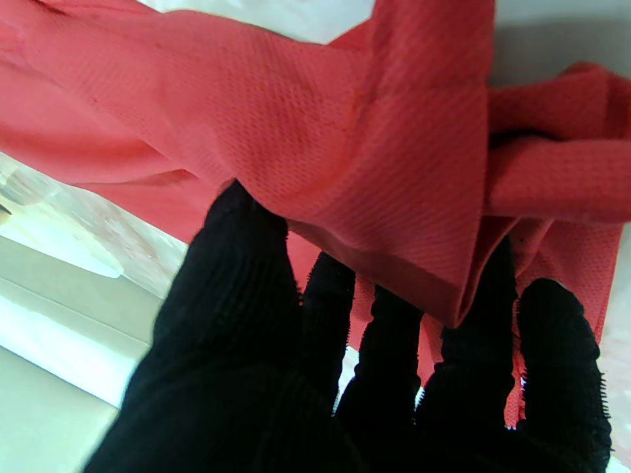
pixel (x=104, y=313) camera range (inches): 22.1
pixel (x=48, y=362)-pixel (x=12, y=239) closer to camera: pixel (x=48, y=362)
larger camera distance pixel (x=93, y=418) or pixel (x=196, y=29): pixel (x=93, y=418)
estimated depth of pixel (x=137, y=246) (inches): 16.6
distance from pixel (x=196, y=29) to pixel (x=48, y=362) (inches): 22.8
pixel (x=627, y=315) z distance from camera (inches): 4.5
